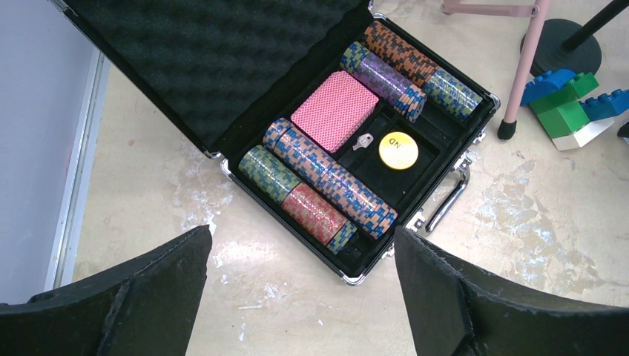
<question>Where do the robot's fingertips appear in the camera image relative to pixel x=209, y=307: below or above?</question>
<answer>Above.</answer>
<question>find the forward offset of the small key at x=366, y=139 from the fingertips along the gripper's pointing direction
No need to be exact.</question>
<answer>About 23 centimetres.</answer>
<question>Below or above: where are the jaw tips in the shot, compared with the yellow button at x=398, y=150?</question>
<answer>Below.</answer>
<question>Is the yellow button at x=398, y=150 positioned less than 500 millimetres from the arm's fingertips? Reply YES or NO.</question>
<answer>YES.</answer>
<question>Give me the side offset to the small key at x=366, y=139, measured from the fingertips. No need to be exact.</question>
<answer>Right: 7 centimetres.</answer>
